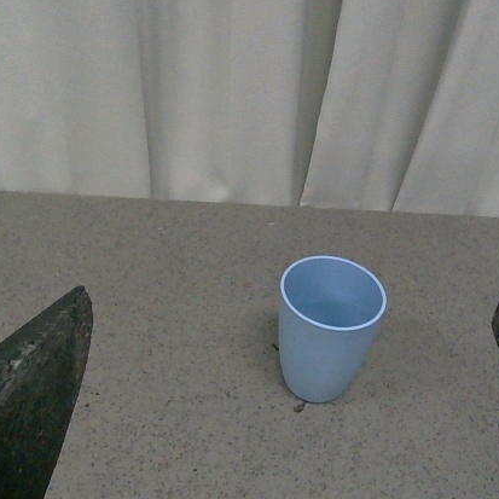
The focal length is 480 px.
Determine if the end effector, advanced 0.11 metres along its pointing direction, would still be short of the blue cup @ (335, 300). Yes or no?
Yes.
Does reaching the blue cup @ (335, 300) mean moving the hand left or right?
right
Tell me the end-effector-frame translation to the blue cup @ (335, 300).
0.067 metres right, then 0.199 metres down, then 0.240 metres forward.
